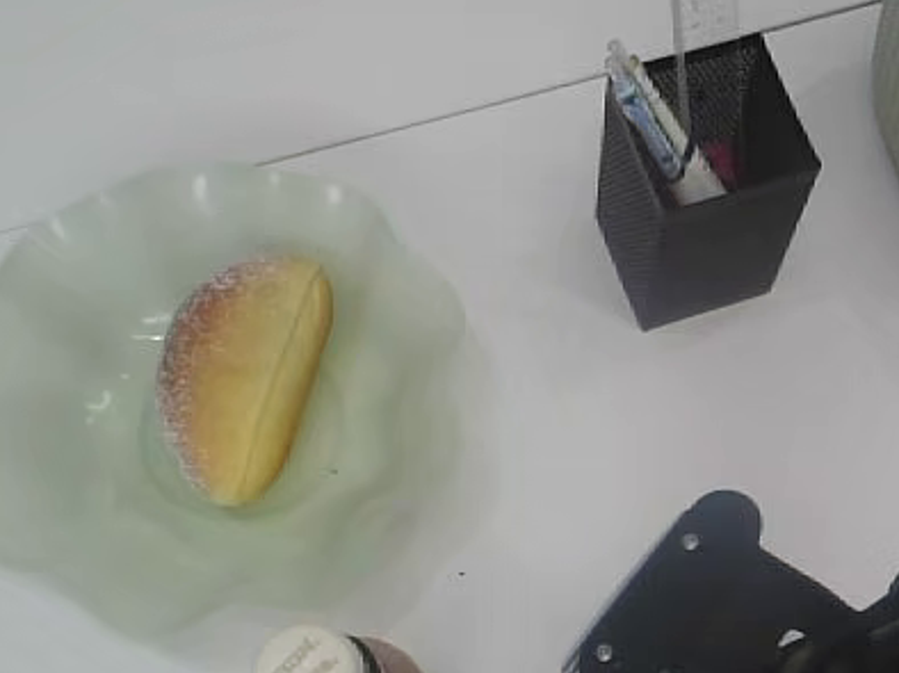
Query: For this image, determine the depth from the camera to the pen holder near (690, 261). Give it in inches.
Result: 19.9 inches
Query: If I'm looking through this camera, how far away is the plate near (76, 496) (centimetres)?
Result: 49.4 centimetres
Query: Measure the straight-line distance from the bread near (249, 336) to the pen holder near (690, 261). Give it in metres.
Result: 0.195 metres
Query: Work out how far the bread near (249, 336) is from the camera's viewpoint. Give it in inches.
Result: 19.0 inches
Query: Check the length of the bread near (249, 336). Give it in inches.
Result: 4.2 inches
